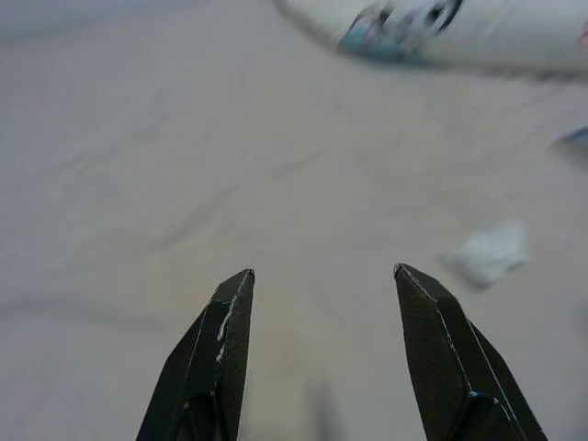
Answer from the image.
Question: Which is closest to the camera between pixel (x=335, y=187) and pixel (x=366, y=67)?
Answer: pixel (x=335, y=187)

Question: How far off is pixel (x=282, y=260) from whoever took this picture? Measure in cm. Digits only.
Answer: 30.2

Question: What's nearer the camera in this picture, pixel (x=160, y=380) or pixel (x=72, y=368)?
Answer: pixel (x=160, y=380)

